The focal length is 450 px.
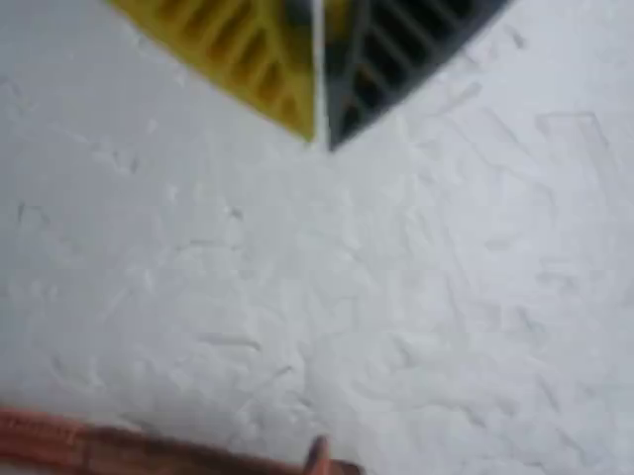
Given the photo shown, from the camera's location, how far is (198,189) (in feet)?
0.60

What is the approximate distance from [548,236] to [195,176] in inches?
5.66

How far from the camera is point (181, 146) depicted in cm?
18.0

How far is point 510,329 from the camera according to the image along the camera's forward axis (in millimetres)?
192

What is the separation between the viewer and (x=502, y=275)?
7.34 inches

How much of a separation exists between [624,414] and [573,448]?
0.091 ft

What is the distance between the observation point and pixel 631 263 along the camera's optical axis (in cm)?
18.3

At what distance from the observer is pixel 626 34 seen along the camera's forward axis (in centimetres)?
16.1

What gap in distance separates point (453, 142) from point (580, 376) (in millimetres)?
119

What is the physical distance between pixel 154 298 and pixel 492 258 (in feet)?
0.47

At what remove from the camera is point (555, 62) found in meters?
0.17

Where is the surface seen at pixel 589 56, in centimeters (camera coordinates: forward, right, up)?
(16.4, 10.3, 6.4)

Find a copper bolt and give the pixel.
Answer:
[148,450]

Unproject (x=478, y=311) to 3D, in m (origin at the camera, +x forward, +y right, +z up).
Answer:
(0.191, 0.073, -0.034)

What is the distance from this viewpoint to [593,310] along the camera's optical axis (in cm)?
18.9
